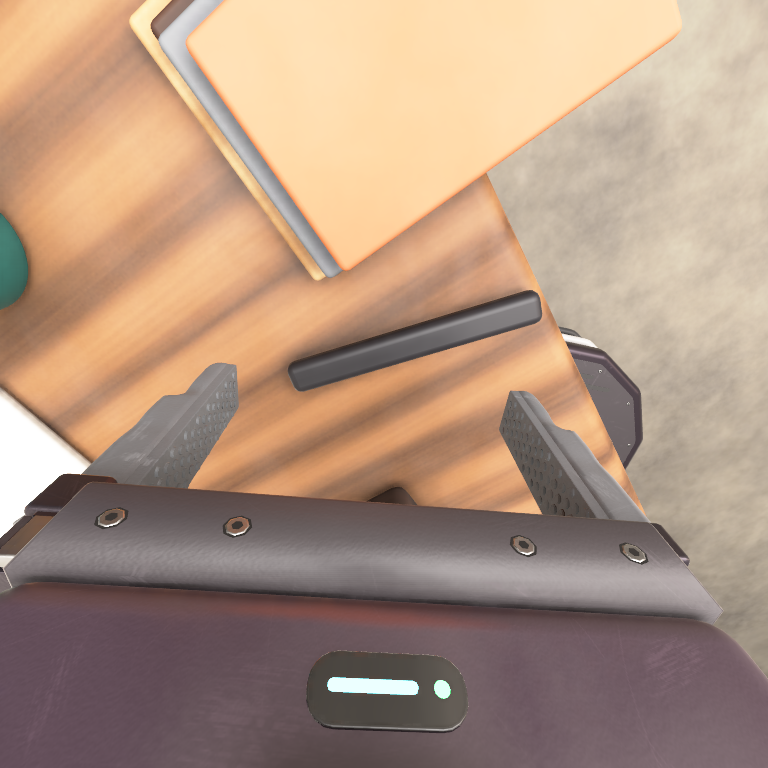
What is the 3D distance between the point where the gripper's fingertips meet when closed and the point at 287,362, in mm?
79

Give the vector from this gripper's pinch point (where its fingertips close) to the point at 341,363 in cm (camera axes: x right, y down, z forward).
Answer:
(-1.9, -1.7, 4.7)

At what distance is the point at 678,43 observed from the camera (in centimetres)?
82.3

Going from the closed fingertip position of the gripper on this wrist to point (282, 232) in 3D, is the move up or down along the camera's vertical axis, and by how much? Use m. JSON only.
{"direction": "up", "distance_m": 0.077}

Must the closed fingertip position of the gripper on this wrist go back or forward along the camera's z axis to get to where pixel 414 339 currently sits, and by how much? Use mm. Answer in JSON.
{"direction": "forward", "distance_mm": 42}

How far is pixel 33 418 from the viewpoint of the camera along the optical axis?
0.753 ft

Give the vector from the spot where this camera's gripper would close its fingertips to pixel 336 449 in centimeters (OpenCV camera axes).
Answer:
(-2.6, 3.5, 8.4)

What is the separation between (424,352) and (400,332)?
0.66 inches

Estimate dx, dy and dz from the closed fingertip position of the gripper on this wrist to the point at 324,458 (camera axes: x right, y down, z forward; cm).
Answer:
(-3.4, 4.2, 8.7)

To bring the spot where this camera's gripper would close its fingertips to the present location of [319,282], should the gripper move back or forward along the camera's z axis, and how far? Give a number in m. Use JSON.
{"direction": "forward", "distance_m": 0.040}

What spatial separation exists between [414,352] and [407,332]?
0.01 m

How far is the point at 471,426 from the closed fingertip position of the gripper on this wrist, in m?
0.10

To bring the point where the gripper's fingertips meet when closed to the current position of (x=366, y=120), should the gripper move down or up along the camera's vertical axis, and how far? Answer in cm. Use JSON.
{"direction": "up", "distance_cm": 9.8}

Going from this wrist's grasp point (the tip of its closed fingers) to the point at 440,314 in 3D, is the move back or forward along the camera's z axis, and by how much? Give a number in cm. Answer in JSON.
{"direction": "forward", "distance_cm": 4.8}

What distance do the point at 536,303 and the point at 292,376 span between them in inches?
5.24

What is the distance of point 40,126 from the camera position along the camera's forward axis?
0.567 feet

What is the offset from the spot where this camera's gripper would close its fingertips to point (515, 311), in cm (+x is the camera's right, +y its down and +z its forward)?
(7.1, -4.3, 3.6)

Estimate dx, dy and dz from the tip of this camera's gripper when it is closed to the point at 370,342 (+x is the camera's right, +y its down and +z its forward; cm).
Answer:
(-0.3, -2.8, 4.4)

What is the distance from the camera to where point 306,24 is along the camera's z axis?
4.96 inches

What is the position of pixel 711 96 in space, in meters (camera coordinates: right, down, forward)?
(0.722, -0.634, 0.864)
